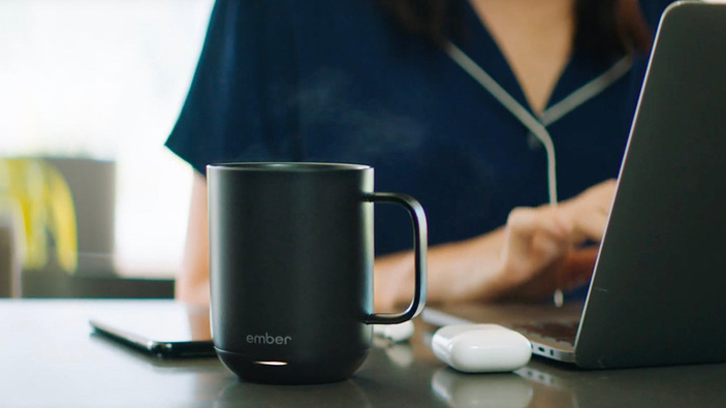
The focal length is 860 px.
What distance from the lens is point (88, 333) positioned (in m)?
0.74

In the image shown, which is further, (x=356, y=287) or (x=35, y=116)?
(x=35, y=116)

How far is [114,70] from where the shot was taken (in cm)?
420

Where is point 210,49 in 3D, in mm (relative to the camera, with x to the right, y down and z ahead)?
(-240, -244, 1355)

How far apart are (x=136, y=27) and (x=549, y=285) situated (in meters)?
3.42

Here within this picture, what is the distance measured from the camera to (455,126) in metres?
1.43

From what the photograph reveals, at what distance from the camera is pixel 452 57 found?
1427 millimetres

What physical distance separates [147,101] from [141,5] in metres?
0.47

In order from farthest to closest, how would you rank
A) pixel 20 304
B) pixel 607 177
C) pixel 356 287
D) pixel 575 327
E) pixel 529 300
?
pixel 607 177
pixel 529 300
pixel 20 304
pixel 575 327
pixel 356 287

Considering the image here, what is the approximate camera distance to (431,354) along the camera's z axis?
2.20ft

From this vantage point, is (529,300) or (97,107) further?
(97,107)

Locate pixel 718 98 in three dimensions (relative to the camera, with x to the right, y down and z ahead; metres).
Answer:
(0.23, -0.07, 0.57)

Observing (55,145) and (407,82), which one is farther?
(55,145)

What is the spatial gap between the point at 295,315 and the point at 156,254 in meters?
3.80

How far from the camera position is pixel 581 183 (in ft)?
4.79

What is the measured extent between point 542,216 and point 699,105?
353 millimetres

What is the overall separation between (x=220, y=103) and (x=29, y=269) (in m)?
2.11

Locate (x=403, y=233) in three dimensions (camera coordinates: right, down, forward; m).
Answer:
(0.07, 0.05, 1.42)

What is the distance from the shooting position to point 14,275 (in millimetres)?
1900

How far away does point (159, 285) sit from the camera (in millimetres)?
2885

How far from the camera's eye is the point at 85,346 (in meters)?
0.67

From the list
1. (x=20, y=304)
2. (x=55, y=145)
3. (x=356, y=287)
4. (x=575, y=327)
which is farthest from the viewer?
(x=55, y=145)

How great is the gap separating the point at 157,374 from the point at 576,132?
3.39 ft
